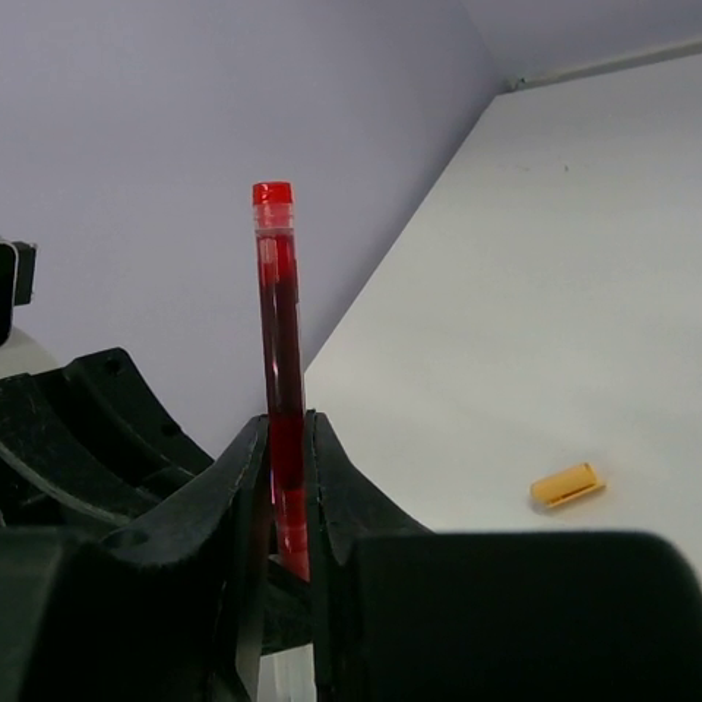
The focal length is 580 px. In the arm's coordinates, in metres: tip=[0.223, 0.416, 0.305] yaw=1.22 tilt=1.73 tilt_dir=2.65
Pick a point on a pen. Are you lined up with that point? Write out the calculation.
Pen: pixel (272, 201)
Going straight down, the gripper lands at: (289, 429)
Offset right in the image ≈ 0.029 m (measured parallel to the ground, though from here the point appears left of the landing spot)
Offset up in the image ≈ 0.031 m
Image right, in the arm's axes = (cos(yaw), sin(yaw)) = (cos(1.22), sin(1.22)) = (0.344, 0.939)
Image up, in the arm's axes = (-sin(yaw), cos(yaw)) = (-0.939, 0.344)
Move = offset right * image right + offset up * image up = 0.029 * (0.344, 0.939) + 0.031 * (-0.939, 0.344) = (-0.019, 0.038) m
New position = tip + move = (0.223, 0.416) + (-0.019, 0.038) = (0.204, 0.454) m
Length of the move = sqrt((-0.019)^2 + 0.038^2) = 0.042 m
Lined up (within 0.02 m)? 0.042 >= 0.02, so no
